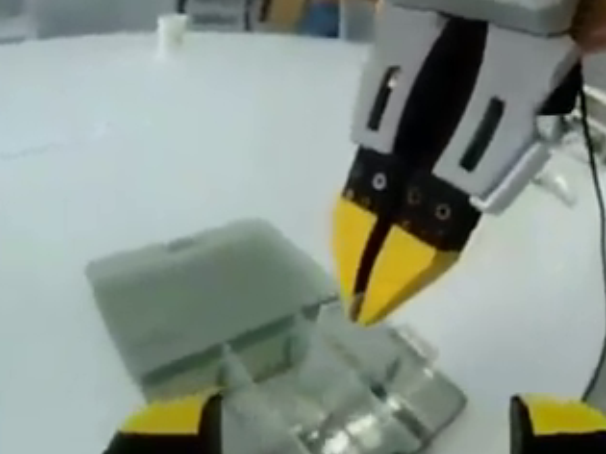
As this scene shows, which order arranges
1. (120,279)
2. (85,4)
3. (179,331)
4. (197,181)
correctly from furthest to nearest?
1. (85,4)
2. (197,181)
3. (120,279)
4. (179,331)

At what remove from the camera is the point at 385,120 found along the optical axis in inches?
5.89

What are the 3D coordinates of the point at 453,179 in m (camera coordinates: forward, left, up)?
(0.129, -0.050, 0.016)

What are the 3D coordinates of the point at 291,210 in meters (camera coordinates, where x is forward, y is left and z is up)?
(0.440, 0.012, 0.018)

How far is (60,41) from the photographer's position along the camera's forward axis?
80.4 centimetres

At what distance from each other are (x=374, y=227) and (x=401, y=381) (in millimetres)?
153

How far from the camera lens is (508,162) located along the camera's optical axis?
0.116 m

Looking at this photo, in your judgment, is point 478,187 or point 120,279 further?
point 120,279

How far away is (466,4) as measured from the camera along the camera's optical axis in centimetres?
10.9

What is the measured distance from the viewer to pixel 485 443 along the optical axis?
0.250m

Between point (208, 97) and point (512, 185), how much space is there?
0.614 metres

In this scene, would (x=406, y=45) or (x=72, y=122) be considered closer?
(x=406, y=45)

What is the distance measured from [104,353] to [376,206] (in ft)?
0.719

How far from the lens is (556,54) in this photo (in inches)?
3.97

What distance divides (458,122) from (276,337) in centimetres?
18.2

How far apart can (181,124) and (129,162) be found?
0.130 metres

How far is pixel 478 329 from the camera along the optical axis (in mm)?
347

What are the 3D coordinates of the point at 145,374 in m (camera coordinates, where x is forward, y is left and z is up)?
(0.211, 0.092, -0.083)

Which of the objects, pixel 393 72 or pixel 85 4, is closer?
pixel 393 72

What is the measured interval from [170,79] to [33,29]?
72.1 cm

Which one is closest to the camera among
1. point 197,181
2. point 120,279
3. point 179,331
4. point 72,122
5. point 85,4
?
point 179,331

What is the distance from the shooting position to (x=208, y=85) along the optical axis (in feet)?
2.287

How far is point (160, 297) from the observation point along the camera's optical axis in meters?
0.281
